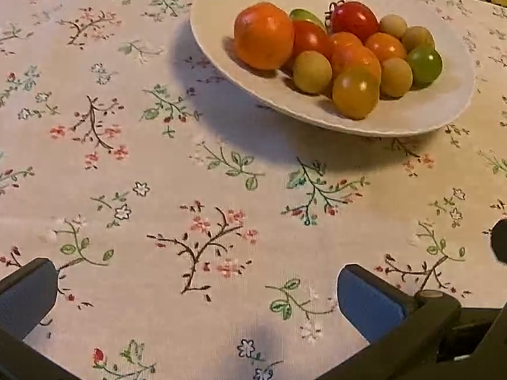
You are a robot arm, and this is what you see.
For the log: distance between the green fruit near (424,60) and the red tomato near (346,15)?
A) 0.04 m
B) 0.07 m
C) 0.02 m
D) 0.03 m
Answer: B) 0.07 m
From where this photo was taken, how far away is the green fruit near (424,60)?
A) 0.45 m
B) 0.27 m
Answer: B) 0.27 m
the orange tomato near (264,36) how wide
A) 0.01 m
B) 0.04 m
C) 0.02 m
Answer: B) 0.04 m
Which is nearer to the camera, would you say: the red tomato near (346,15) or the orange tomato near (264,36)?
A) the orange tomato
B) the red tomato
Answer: A) the orange tomato
